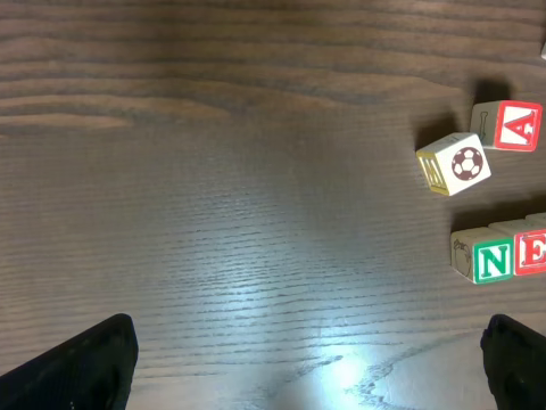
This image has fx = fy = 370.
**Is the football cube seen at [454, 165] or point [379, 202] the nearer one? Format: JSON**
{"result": "football cube seen at [454, 165]"}

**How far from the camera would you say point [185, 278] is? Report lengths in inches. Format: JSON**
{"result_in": 10.2}

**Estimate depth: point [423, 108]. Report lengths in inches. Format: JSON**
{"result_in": 9.6}

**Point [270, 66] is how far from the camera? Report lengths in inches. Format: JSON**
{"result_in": 9.3}

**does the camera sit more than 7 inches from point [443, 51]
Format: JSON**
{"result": true}

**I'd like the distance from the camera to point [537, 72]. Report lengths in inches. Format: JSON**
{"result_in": 9.6}

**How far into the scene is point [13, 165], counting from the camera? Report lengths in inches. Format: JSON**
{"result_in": 9.5}

